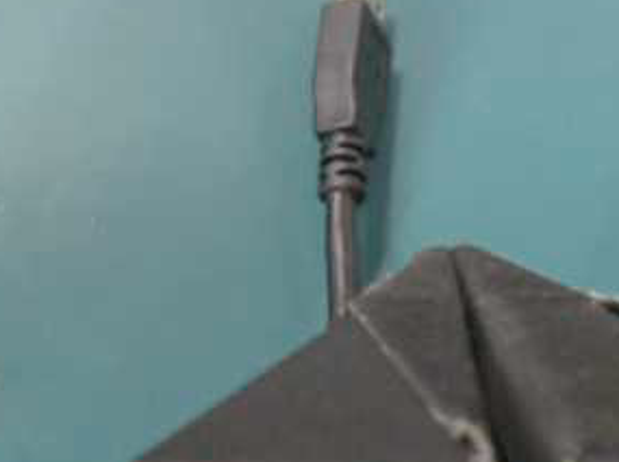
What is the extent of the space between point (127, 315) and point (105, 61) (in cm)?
5.2

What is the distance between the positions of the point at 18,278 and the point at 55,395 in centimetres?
2.2

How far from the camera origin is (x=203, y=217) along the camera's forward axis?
243 mm

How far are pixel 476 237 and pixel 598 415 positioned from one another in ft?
0.52

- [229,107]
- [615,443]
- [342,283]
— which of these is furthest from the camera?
[229,107]

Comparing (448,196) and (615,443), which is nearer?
(615,443)

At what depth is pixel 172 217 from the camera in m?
0.24

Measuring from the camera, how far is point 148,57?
0.850 ft

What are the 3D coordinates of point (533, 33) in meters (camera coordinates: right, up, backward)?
(0.043, 0.038, -0.272)

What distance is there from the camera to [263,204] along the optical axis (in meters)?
0.25

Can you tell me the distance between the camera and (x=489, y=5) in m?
0.28

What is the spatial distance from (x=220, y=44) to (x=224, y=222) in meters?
0.04

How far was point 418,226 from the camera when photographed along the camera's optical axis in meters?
0.25

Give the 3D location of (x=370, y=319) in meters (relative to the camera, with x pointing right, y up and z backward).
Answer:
(0.005, -0.007, -0.118)

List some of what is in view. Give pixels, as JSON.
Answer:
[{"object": "wire", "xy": [348, 111]}]

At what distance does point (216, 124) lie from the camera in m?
0.25

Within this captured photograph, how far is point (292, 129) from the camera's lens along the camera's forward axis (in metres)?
0.25

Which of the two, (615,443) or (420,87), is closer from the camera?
(615,443)
